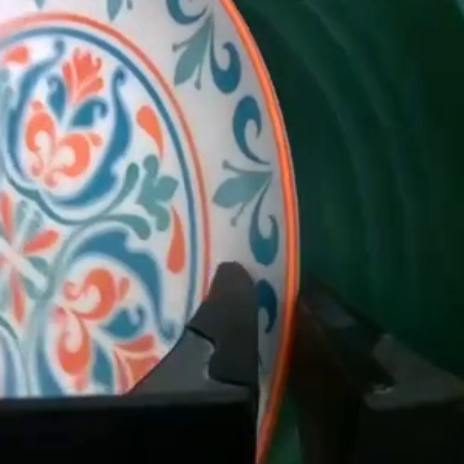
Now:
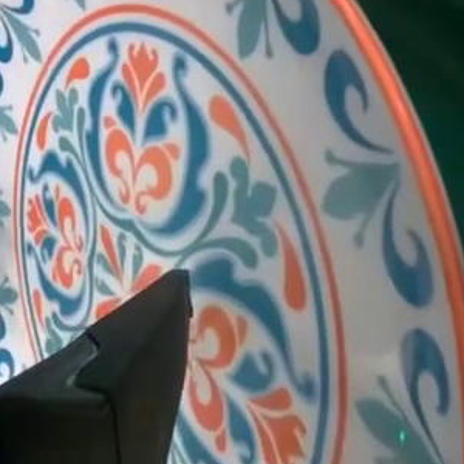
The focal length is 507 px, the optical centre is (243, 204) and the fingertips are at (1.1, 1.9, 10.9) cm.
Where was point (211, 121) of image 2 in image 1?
[136, 123]
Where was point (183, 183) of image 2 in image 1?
[98, 167]
